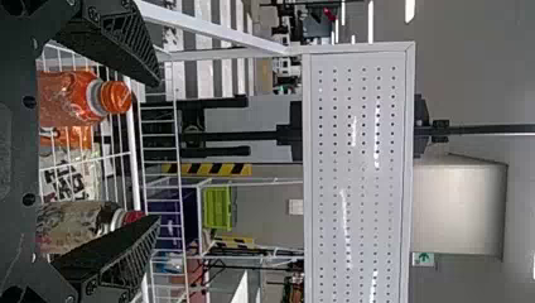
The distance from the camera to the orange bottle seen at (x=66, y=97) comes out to 28.7 centimeters.
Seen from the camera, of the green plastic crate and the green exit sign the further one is the green exit sign.
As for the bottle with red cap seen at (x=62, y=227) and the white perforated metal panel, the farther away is the white perforated metal panel.
